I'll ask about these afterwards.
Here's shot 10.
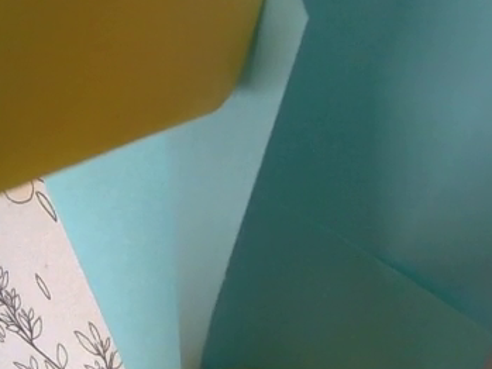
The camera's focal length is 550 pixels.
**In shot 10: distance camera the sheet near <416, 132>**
8.1 cm.

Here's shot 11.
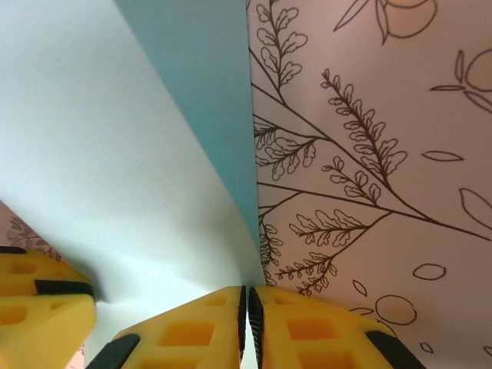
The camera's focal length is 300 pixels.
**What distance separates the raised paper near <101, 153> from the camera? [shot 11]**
9.3 cm.

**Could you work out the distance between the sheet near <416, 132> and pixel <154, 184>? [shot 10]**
4.4 cm.

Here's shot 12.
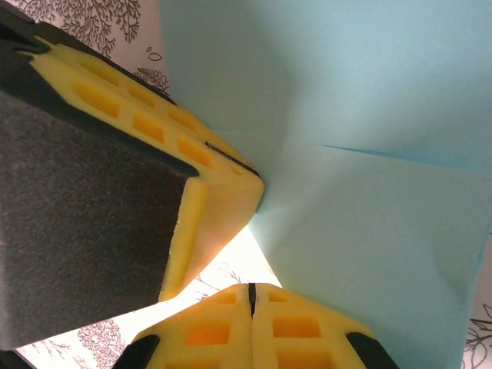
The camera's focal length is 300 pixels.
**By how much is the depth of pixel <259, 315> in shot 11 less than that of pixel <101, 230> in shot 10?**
2.2 cm.

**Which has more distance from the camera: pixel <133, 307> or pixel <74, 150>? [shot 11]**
Pixel <133, 307>.

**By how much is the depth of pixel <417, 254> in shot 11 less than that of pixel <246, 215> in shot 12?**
2.5 cm.

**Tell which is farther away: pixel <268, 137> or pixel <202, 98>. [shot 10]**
Pixel <268, 137>.

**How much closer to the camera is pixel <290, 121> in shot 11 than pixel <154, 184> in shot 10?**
2.9 cm.

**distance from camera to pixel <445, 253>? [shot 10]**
8.2 cm.

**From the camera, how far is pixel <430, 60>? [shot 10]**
7.9 cm.

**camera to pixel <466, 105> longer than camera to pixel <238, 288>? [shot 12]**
No.

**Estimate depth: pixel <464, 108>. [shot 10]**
7.8 cm.

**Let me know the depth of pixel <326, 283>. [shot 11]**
7.9 cm.

